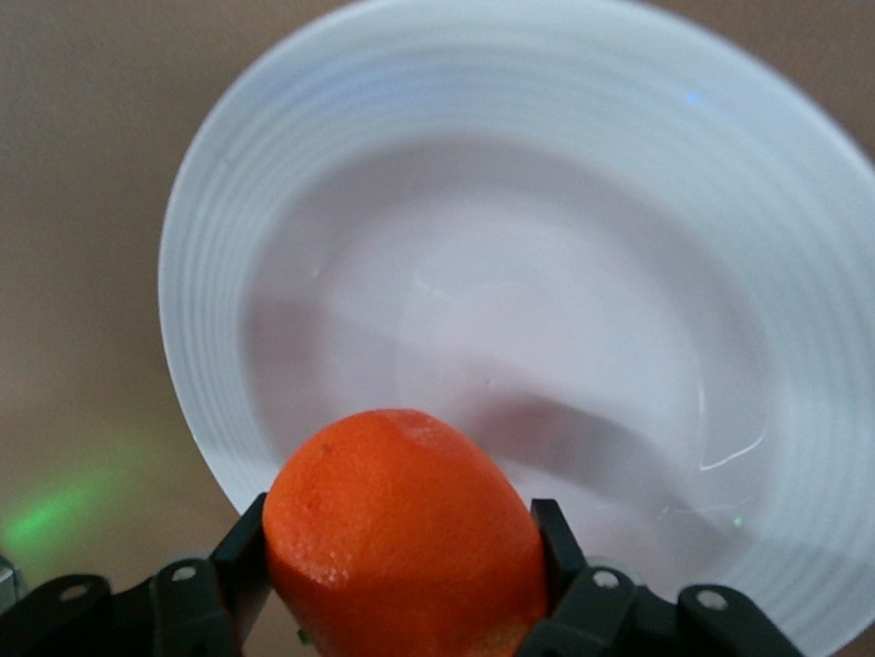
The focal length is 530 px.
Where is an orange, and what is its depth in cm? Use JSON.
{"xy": [405, 553], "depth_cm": 11.3}
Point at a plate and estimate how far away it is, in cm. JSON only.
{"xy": [557, 226], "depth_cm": 13.7}
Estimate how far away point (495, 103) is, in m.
0.12
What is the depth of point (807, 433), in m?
0.12
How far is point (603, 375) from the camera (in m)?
0.15
